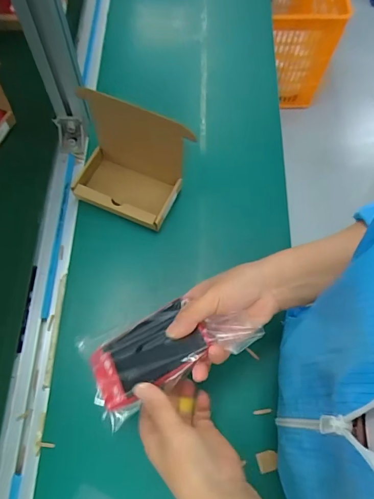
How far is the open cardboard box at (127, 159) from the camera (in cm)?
50.9
